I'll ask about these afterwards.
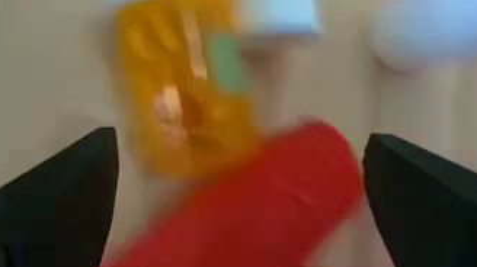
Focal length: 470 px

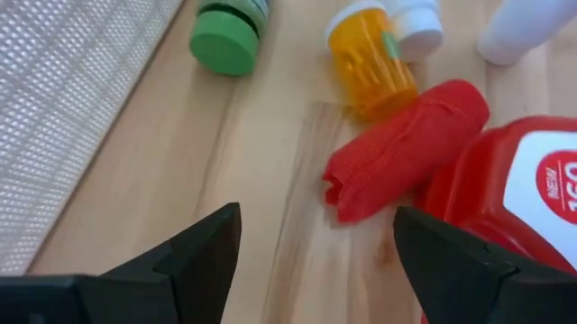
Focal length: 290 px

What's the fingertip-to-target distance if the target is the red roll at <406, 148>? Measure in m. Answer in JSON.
{"value_m": 0.085}
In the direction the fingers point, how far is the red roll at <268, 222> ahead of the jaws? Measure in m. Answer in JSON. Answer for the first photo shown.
{"value_m": 0.030}
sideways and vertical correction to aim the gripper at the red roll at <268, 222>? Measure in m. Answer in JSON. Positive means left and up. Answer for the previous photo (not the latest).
{"left_m": -0.012, "up_m": -0.044}
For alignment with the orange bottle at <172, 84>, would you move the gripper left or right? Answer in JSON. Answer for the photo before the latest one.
{"value": "left"}
